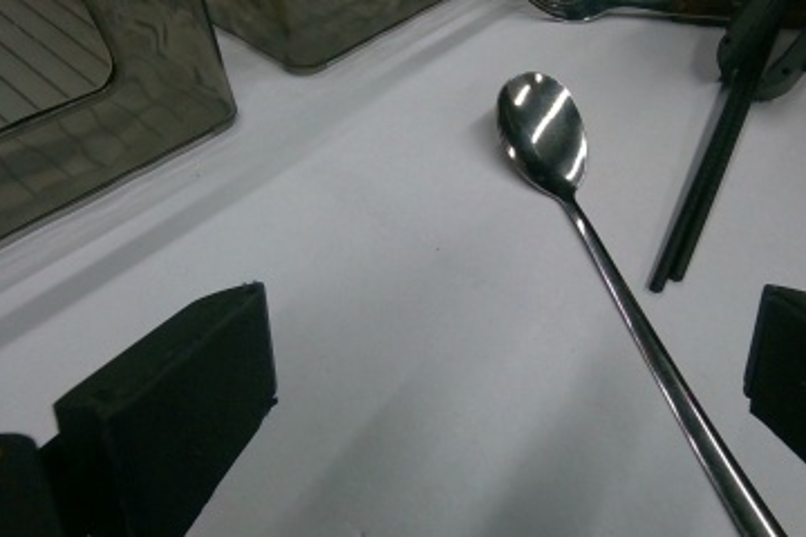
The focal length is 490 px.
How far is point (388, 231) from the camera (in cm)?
16.4
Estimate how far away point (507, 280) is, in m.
0.16
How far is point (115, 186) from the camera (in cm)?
16.0
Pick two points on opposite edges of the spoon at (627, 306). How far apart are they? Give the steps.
Real size ≈ 15.7 cm
Opposite edges: (516, 77), (726, 509)
Apparent size = √((726 − 516)² + (509 − 77)²) = 480 px
